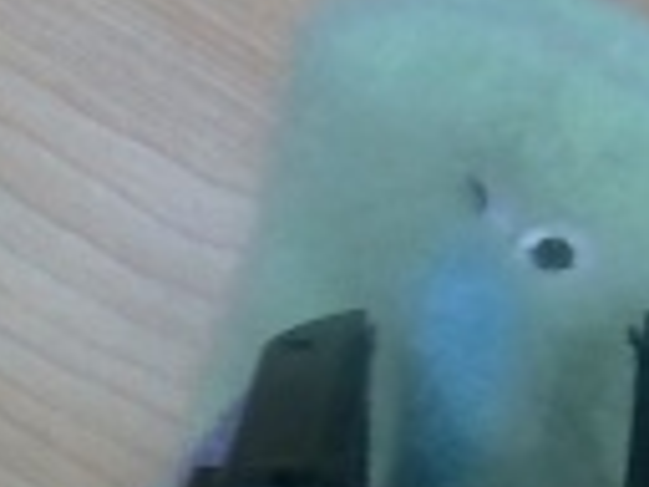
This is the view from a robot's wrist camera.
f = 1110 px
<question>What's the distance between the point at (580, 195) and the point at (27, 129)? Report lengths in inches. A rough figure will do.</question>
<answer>Around 4 in.</answer>
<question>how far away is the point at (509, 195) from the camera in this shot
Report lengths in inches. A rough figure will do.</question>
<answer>It's roughly 5 in from the lens.</answer>
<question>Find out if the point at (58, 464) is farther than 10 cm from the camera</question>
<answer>yes</answer>
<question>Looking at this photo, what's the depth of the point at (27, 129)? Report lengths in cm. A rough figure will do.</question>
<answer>Around 19 cm.</answer>
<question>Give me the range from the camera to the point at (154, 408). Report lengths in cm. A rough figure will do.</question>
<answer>It's 16 cm away.</answer>
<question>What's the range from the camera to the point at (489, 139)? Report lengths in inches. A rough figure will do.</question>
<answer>Close to 5 in.</answer>
